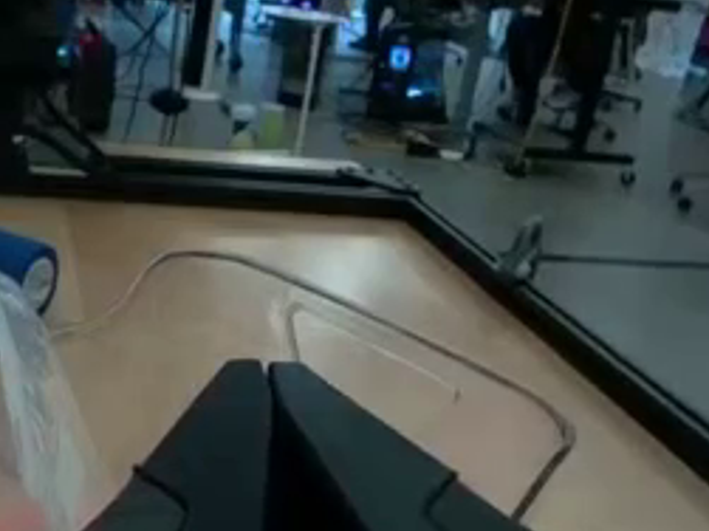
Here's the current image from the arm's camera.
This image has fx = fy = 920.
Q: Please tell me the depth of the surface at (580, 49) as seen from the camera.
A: roughly 480.9 cm
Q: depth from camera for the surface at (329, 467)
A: roughly 7.8 cm
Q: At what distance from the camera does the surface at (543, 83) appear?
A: roughly 485.5 cm
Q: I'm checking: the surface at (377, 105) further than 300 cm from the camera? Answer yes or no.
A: yes
